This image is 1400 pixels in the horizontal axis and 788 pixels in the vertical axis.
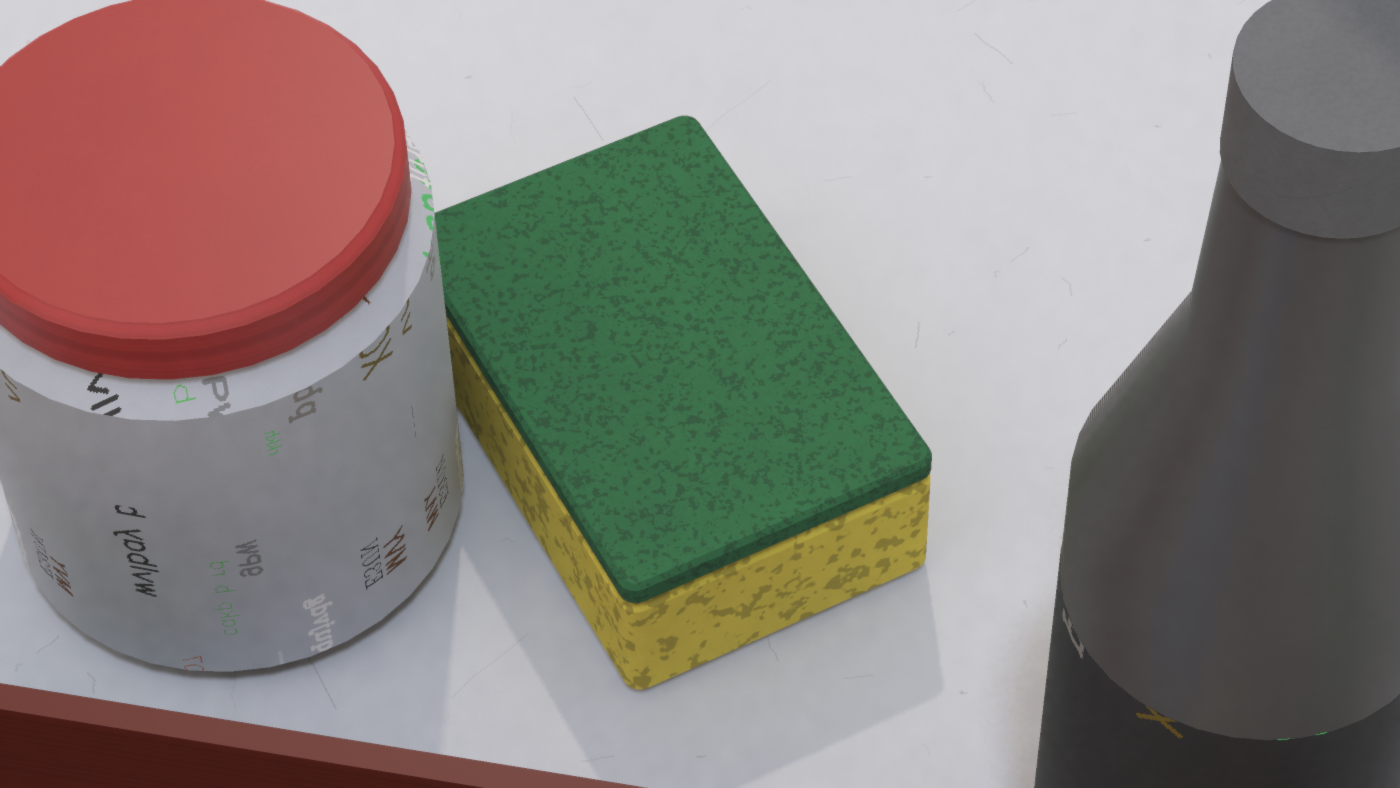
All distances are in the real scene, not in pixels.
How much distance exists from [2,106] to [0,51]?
157 millimetres

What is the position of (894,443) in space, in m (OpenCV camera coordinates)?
(0.037, 0.009, 0.670)

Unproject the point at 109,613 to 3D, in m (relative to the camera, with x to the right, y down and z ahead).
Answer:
(-0.111, 0.041, 0.669)

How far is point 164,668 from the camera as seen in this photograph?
2.246ft

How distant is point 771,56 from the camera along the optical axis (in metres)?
0.781

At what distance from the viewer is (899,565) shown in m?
0.690

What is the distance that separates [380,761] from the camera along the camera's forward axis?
58.3 centimetres

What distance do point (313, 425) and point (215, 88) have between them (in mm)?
64

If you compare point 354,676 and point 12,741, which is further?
point 354,676

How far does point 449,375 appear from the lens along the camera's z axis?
0.674 m

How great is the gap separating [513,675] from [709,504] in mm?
54

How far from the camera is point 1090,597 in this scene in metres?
0.536

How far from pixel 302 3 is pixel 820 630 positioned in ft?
0.668

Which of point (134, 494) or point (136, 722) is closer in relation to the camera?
point (136, 722)

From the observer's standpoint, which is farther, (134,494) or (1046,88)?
(1046,88)

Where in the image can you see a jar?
(219,334)

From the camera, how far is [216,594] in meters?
0.656

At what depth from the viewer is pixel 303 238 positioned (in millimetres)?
613
